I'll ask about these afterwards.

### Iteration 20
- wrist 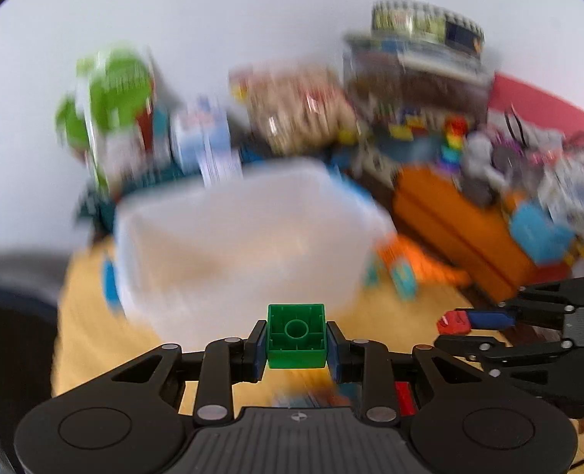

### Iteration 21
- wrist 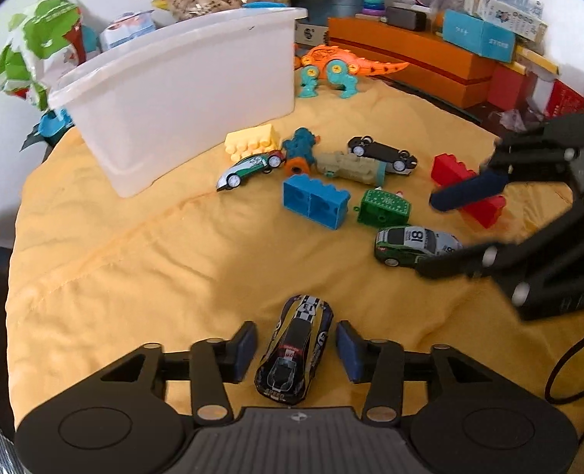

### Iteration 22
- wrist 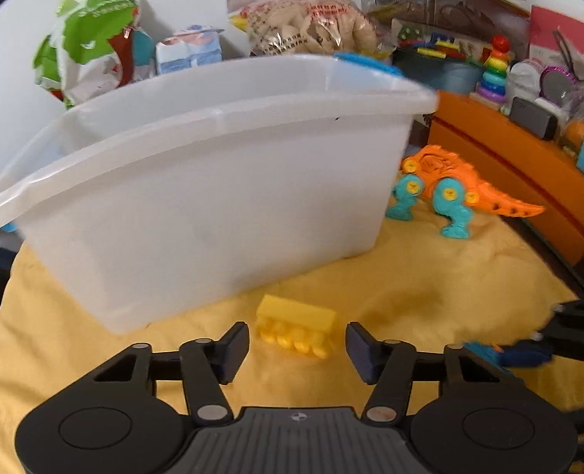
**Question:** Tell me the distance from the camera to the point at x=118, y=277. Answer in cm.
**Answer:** 14.1

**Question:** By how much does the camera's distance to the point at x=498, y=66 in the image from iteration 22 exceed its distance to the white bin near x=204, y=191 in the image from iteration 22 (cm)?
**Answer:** 17.0

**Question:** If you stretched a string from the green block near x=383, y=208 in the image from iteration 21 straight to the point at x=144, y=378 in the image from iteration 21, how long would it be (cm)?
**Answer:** 17.2

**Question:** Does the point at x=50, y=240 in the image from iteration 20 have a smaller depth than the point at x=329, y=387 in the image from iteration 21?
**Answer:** No.

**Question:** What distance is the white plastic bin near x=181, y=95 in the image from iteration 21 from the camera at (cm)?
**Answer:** 22.9

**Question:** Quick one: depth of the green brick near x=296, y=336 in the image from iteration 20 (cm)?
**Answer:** 13.8

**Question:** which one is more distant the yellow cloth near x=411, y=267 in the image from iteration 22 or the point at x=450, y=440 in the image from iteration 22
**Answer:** yellow cloth near x=411, y=267 in the image from iteration 22

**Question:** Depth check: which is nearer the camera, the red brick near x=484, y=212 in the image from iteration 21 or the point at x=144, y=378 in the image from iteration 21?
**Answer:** point at x=144, y=378 in the image from iteration 21

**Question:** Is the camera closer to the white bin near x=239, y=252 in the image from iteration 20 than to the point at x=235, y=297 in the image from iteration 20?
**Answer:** No.

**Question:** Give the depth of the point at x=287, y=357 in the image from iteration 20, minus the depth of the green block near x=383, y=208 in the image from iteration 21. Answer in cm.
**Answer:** -6.5

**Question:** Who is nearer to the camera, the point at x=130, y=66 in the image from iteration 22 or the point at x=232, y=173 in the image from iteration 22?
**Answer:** point at x=232, y=173 in the image from iteration 22

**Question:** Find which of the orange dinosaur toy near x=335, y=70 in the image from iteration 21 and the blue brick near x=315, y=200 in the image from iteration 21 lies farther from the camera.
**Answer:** orange dinosaur toy

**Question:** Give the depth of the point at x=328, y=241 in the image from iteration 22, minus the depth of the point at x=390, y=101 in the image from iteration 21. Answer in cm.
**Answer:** -11.1

